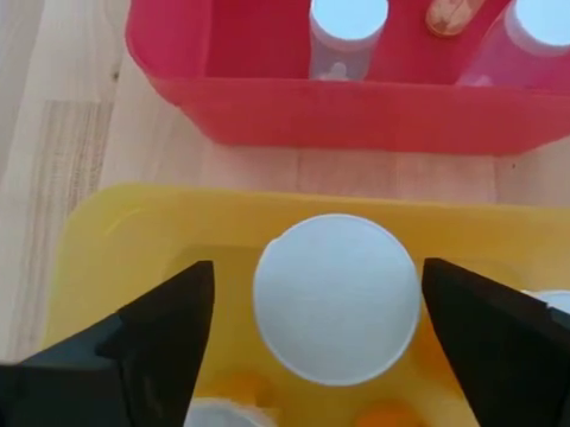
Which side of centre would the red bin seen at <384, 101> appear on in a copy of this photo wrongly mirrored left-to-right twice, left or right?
right
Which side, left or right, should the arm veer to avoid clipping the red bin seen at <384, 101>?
left
